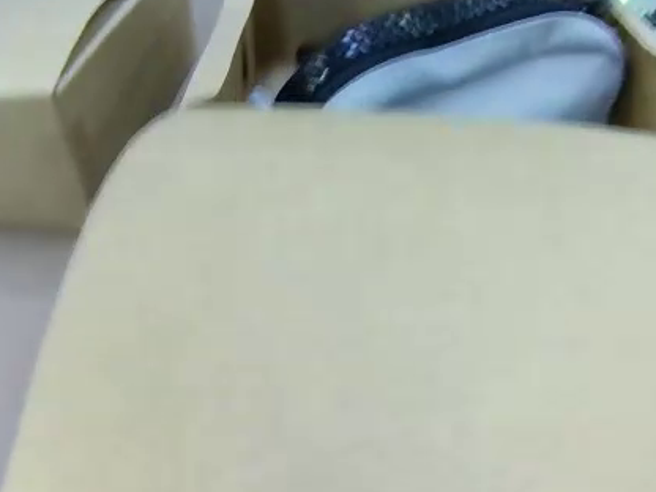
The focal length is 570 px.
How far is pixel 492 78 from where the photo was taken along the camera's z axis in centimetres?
26.6

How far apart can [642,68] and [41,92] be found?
301mm

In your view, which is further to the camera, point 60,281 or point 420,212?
point 60,281

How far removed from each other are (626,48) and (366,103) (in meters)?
0.176

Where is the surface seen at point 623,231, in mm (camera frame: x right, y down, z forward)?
(93, -5, 163)

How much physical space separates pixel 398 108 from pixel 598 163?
0.094 metres

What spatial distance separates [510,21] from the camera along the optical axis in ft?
0.883

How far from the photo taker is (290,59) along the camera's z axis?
1.249 ft

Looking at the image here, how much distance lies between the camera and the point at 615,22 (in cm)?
29.7

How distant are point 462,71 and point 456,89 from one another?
0.010 meters

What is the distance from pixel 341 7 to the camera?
1.181ft

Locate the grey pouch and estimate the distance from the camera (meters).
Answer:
(477, 59), 0.263 meters

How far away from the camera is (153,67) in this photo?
12.21 inches

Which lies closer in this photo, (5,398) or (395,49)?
(5,398)

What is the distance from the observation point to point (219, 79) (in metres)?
0.220

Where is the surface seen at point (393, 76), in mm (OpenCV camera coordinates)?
(30, -76, 247)

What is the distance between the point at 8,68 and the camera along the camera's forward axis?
0.722 ft

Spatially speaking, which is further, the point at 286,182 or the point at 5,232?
the point at 5,232
